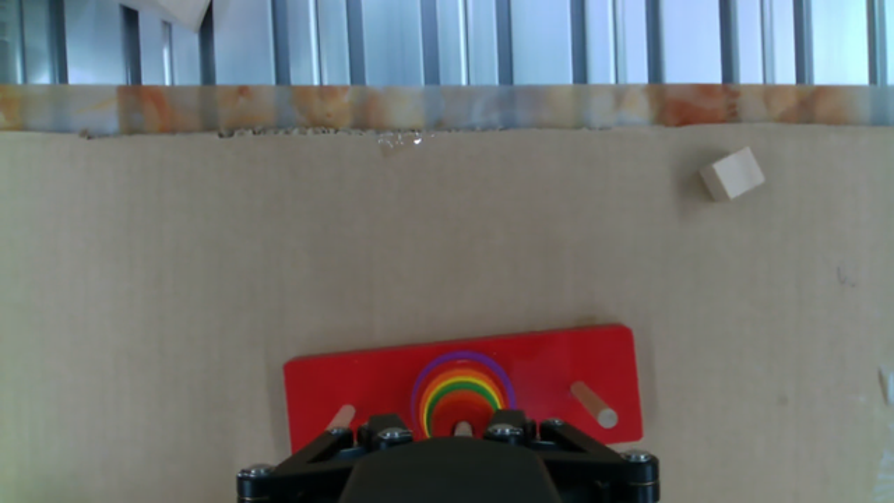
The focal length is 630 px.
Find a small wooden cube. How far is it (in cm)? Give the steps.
Pixel: (734, 175)
Edges: (723, 158), (741, 193)
Apparent size = sqrt((741 - 723)**2 + (193 - 158)**2) = 39 px
Real size ~ 2.0 cm
Distance from the camera = focal length * real size / apparent size = 630 * 2.0 / 39 = 32.3 cm
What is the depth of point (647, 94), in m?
0.341
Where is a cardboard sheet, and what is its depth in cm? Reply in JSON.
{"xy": [213, 256], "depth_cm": 33.7}
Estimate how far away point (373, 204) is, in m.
0.337
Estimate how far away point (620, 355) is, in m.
0.327
